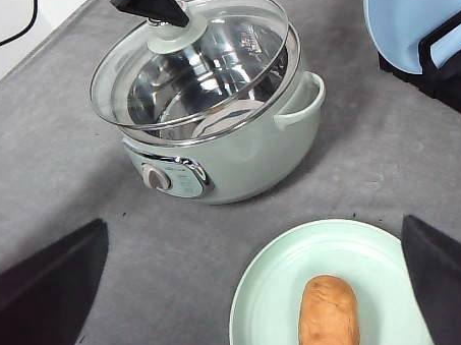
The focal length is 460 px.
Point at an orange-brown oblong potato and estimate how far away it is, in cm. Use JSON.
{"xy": [328, 322], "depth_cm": 39.7}
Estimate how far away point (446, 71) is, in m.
0.59
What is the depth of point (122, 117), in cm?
54.4
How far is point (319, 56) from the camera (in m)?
0.71
